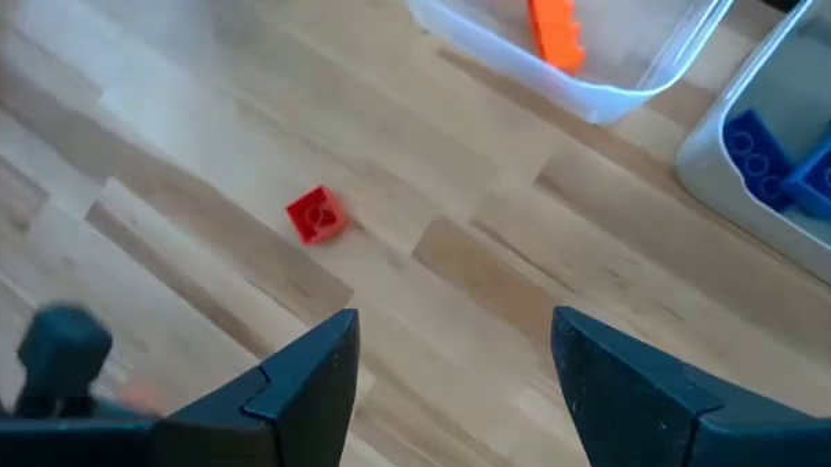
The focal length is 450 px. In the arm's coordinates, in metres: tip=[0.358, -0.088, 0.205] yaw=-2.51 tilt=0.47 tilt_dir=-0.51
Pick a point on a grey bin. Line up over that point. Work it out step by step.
Grey bin: pixel (707, 156)
Spot straight below the gripper: (495, 295)
Error right in the picture ~ 0.117 m
Error up in the picture ~ 0.078 m
Picture right, in the arm's axes = (cos(yaw), sin(yaw)) = (cos(-2.51), sin(-2.51)) = (-0.807, -0.590)
Picture up, in the arm's axes = (-sin(yaw), cos(yaw)) = (0.590, -0.807)
Move = error right * picture right + error up * picture up = 0.117 * (-0.807, -0.590) + 0.078 * (0.590, -0.807) = (-0.048, -0.132) m
Target = tip + move = (0.358, -0.088) + (-0.048, -0.132) = (0.310, -0.220) m
Distance to move = sqrt((-0.048)**2 + (-0.132)**2) = 0.140 m
Lined up to begin with (within 0.02 m)? 0.140 >= 0.02, so no
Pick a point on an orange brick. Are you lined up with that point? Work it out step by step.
Orange brick: pixel (554, 32)
Spot straight below the gripper: (495, 295)
Error right in the picture ~ 0.040 m
Error up in the picture ~ 0.169 m
Picture right, in the arm's axes = (cos(yaw), sin(yaw)) = (cos(-2.51), sin(-2.51)) = (-0.807, -0.590)
Picture up, in the arm's axes = (-sin(yaw), cos(yaw)) = (0.590, -0.807)
Move = error right * picture right + error up * picture up = 0.040 * (-0.807, -0.590) + 0.169 * (0.590, -0.807) = (0.067, -0.160) m
Target = tip + move = (0.358, -0.088) + (0.067, -0.160) = (0.425, -0.248) m
Distance to move = sqrt(0.067**2 + (-0.160)**2) = 0.173 m
Lined up (within 0.02 m)? 0.173 >= 0.02, so no
